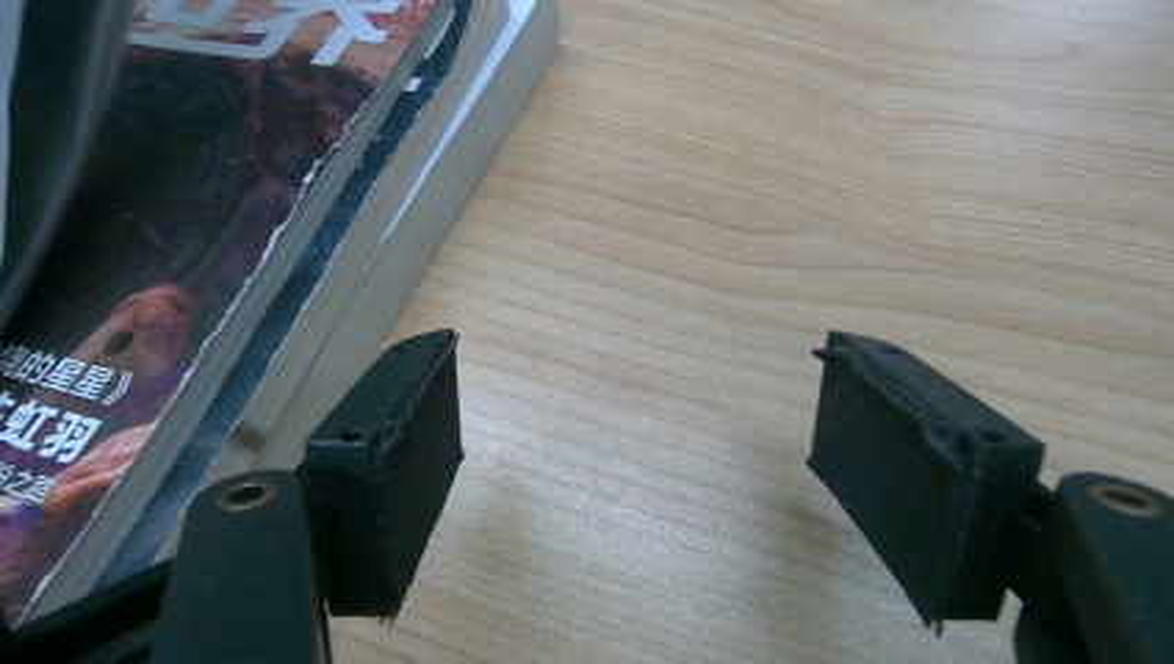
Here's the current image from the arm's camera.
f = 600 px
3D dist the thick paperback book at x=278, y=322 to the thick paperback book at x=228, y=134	0.05 metres.
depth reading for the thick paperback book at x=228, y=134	0.13 metres.
